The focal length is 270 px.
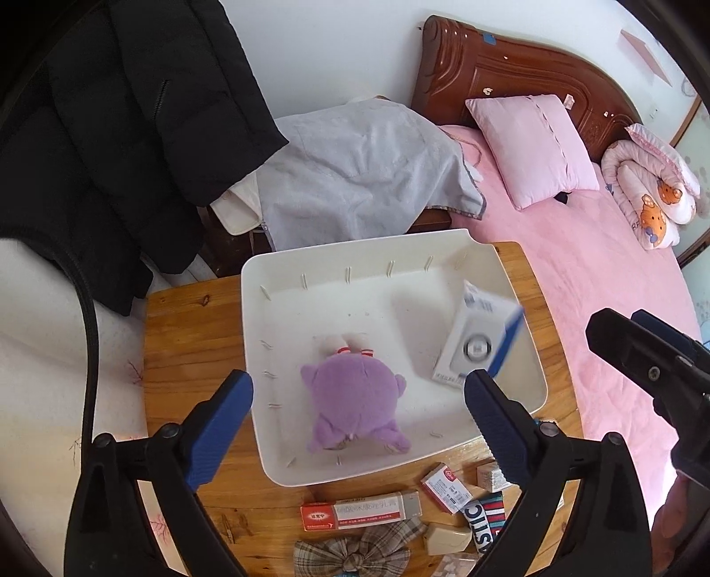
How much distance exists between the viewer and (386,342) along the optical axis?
14.24 inches

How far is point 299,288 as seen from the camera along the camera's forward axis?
37.0cm

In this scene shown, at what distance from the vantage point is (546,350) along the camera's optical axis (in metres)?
0.36

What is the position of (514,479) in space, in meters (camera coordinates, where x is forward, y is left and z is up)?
(0.060, -0.050, -0.058)

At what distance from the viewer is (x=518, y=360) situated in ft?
0.99

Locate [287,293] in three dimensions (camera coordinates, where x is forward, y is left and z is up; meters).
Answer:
(0.365, 0.094, 0.002)

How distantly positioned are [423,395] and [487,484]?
166mm

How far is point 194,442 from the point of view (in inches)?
2.44

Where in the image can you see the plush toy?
(355, 404)

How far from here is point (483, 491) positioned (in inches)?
11.11

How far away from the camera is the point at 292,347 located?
1.118ft

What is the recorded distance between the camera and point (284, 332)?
34.7 cm
